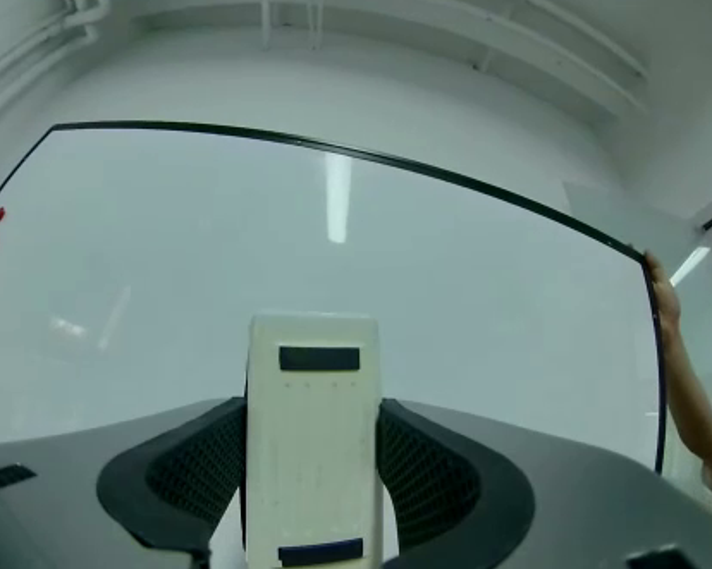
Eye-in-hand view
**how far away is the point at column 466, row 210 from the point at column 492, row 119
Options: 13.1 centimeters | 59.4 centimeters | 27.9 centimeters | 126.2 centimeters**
126.2 centimeters

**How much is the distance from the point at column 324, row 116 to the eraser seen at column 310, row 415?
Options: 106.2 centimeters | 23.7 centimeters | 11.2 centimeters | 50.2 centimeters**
106.2 centimeters

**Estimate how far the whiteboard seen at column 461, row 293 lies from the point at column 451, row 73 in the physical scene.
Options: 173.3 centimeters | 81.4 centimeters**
173.3 centimeters

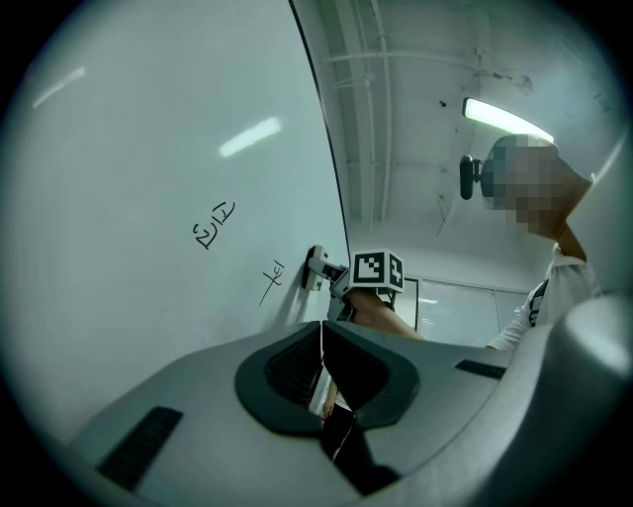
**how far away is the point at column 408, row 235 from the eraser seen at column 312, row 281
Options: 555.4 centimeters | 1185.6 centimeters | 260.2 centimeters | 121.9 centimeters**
260.2 centimeters

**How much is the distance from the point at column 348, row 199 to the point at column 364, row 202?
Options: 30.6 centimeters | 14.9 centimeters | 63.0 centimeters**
30.6 centimeters

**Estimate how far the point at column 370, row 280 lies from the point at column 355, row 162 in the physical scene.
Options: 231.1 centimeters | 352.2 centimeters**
231.1 centimeters

